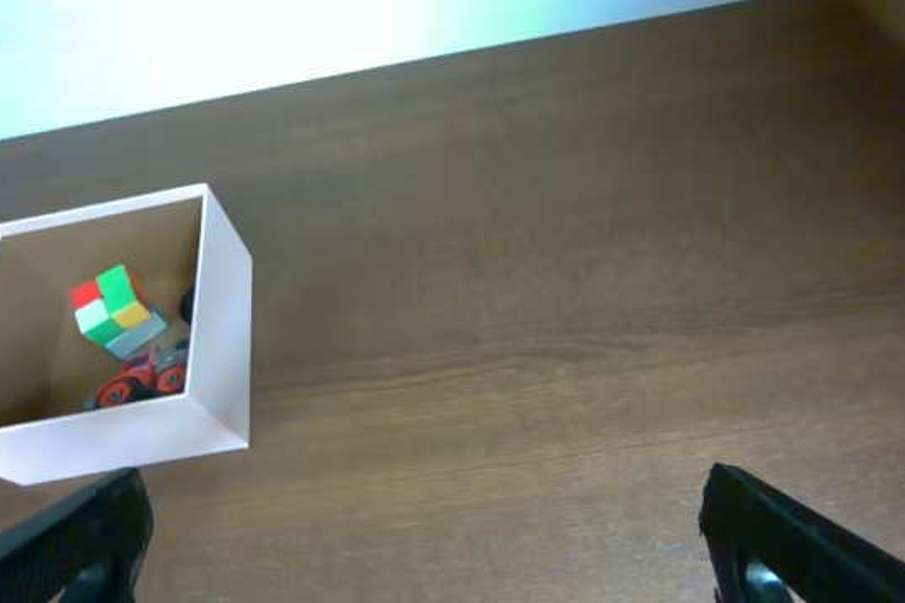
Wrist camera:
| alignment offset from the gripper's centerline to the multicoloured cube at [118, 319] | Left 0.246 meters; down 0.129 meters |
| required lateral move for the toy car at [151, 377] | Left |
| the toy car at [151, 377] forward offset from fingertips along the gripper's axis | 0.273 meters |
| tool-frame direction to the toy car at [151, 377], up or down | Down |
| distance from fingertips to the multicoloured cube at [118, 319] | 0.429 meters |
